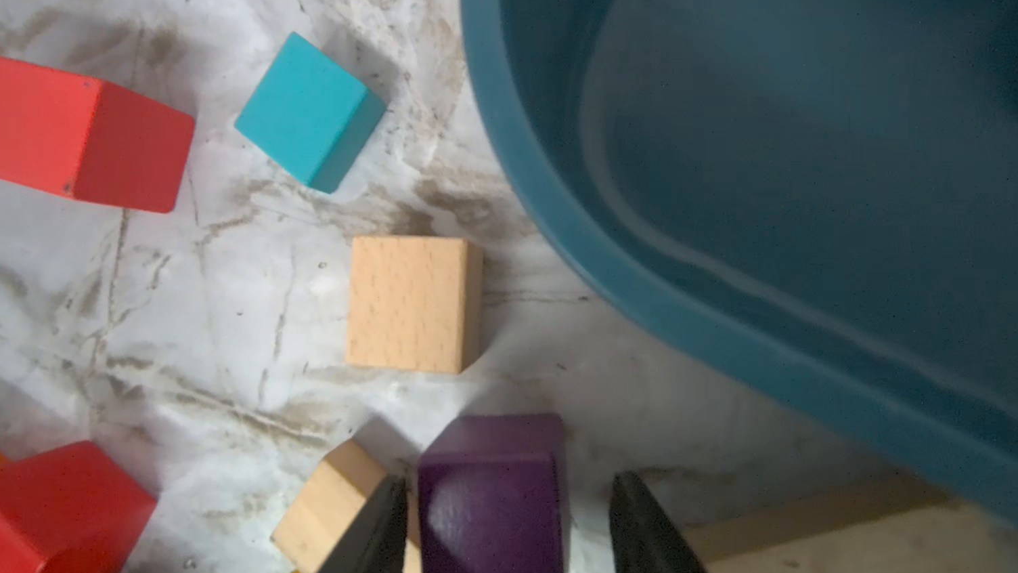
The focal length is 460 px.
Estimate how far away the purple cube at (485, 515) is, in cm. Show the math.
Actual span ~ 2.7 cm
Edges: (419, 516), (562, 514)
Span in pixels = sqrt((562 - 419)**2 + (516 - 514)**2) = 143 px
Depth = focal length * actual span / span in pixels = 460 * 2.7 / 143 = 8.7 cm
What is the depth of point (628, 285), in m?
0.054
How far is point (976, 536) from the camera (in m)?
0.090
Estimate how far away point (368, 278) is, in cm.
11.0
